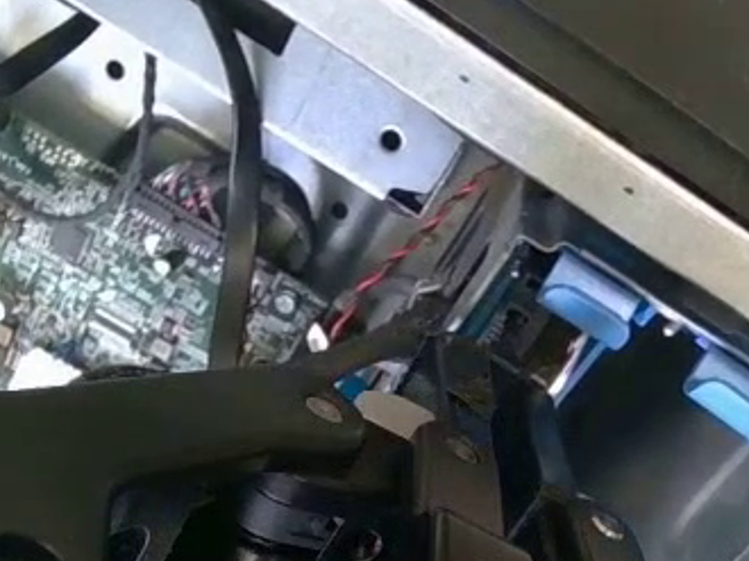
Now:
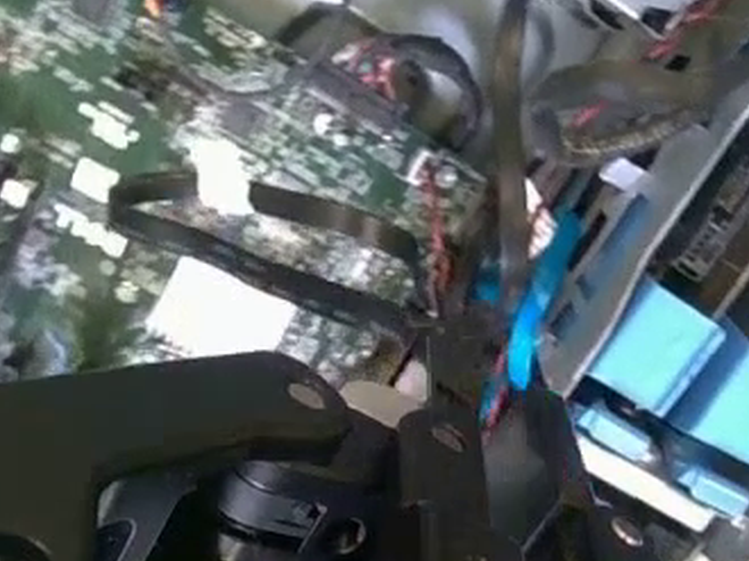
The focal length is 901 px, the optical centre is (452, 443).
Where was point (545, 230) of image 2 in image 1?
hidden
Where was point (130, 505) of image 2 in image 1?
on the gripper
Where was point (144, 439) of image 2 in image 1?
on the gripper
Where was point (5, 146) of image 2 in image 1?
out of view
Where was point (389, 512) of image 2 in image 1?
on the gripper
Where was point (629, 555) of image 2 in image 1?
on the gripper
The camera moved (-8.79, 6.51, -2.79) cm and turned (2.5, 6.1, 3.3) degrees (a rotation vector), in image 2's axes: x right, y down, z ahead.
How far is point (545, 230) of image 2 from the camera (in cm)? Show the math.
Match in image 1: hidden, so can't triangulate
Estimated depth ≈ 26.5 cm
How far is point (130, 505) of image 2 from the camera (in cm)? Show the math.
Match in image 1: it moves with the camera, so can't triangulate
Estimated depth ≈ 9.0 cm
